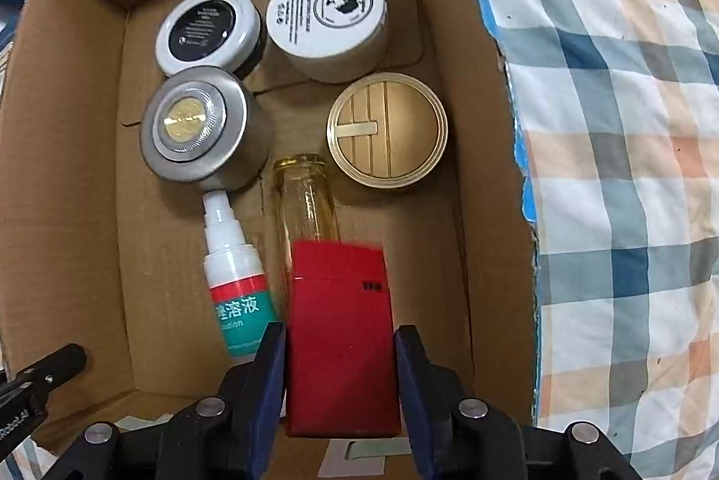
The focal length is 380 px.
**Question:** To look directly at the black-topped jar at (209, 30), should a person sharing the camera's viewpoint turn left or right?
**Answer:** left

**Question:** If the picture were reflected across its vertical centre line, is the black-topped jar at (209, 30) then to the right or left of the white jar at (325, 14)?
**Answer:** right

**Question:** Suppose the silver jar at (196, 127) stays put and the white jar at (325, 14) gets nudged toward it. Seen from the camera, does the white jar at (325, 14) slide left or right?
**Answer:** left

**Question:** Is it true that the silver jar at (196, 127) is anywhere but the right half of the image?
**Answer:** yes

